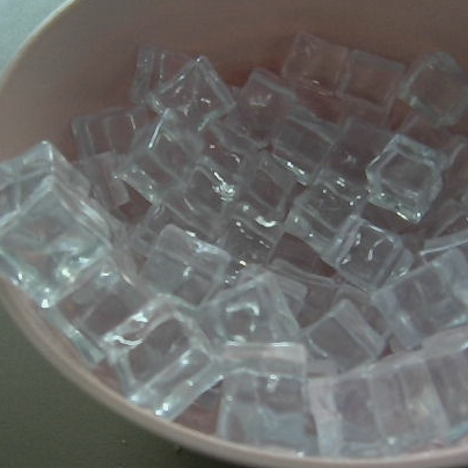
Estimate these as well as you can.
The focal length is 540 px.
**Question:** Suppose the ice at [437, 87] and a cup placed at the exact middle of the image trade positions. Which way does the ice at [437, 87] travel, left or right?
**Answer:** Left

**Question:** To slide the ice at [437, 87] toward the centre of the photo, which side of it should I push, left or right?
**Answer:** Right

